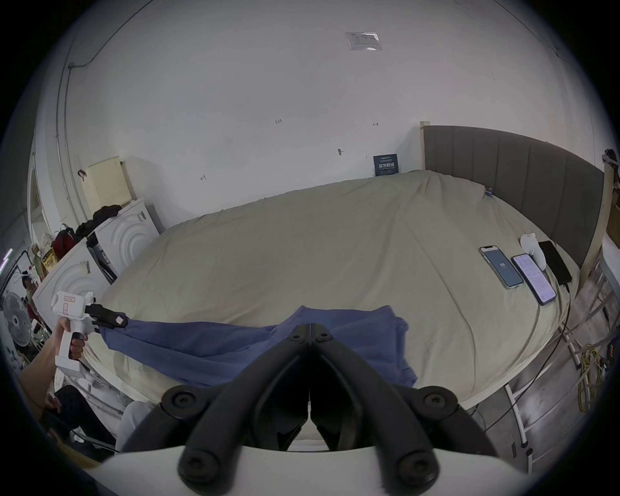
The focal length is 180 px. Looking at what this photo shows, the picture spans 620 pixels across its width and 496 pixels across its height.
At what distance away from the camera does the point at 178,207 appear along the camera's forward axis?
1259 mm

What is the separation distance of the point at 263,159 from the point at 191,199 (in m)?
0.674

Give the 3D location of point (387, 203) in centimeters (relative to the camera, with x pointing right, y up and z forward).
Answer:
(29.5, 17.0, 65.3)

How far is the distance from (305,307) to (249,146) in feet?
3.737

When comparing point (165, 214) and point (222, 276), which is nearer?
point (222, 276)

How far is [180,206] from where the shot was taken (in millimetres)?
1259

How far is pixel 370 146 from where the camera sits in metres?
1.061

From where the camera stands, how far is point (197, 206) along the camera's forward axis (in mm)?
1268

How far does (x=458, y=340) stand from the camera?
20.6cm

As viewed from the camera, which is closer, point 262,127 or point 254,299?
point 254,299

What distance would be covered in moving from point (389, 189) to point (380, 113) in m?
0.635

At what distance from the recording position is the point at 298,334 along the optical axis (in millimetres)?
95

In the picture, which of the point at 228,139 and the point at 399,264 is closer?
the point at 399,264

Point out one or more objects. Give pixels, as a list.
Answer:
- grey headboard [503,174]

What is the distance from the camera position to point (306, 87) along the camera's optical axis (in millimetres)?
857

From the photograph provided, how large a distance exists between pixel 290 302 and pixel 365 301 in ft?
0.496

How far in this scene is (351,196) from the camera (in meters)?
0.798

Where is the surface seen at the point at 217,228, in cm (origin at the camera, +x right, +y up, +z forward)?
(-47.6, 10.3, 86.5)
